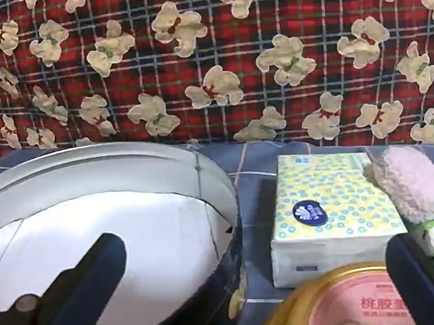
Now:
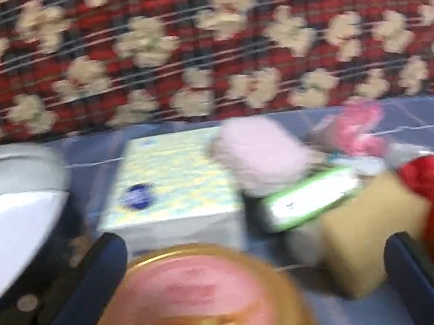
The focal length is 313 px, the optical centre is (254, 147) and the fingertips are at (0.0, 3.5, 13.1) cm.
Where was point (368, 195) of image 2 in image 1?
out of view
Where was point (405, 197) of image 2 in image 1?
out of view
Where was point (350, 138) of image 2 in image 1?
out of view
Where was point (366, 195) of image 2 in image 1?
out of view
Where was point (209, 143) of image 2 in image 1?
[364, 167]
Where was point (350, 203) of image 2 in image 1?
out of view
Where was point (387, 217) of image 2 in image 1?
out of view
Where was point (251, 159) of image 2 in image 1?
[415, 187]
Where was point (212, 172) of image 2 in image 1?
[377, 196]
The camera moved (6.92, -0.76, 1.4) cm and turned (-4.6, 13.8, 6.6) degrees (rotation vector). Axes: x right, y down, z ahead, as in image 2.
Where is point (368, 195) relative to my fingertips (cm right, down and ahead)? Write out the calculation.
Match in image 1: out of view, so can't triangulate
Estimated depth ≈ 17.4 cm
Right of the camera ≈ 6.7 cm
Down from the camera ≈ 2.9 cm
From the fingertips = (right, down, depth) - fingertips = (6.7, 2.9, 17.4) - (0.0, 3.5, 13.1) = (6.7, -0.6, 4.3) cm
Between the fingers? no
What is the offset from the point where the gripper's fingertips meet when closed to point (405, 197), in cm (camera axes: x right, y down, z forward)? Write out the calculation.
Match in image 1: out of view, so can't triangulate
Estimated depth ≈ 16.7 cm
Right of the camera ≈ 8.8 cm
Down from the camera ≈ 3.0 cm
From the fingertips = (right, down, depth) - fingertips = (8.8, 3.0, 16.7) - (0.0, 3.5, 13.1) = (8.8, -0.5, 3.6) cm
Between the fingers? no
